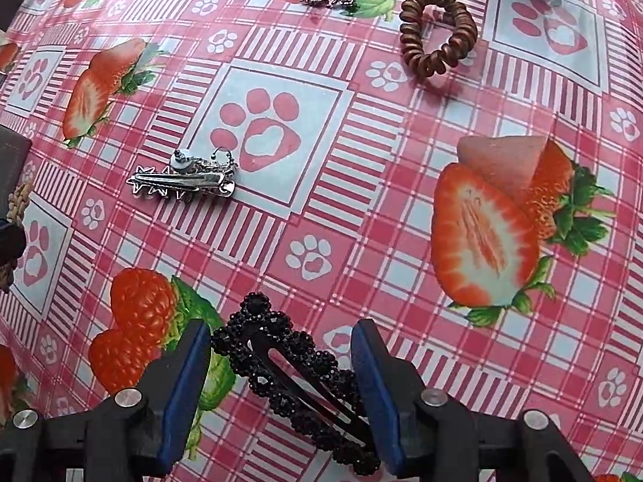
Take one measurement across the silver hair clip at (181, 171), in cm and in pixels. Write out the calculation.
Real span ≈ 2.4 cm
Endpoints: (181, 149), (182, 199)
Span in the image = √((182 - 181)² + (199 - 149)²) = 50 px
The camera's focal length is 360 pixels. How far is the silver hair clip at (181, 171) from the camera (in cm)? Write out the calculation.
Distance = focal length · real span / span in the image = 360 · 2.4 / 50 = 17.3 cm
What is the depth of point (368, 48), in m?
0.159
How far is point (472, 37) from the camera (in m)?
0.122
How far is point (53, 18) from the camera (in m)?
0.273
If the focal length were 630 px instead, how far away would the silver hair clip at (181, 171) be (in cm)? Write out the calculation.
Distance = focal length · real span / span in the image = 630 · 2.4 / 50 = 30.2 cm
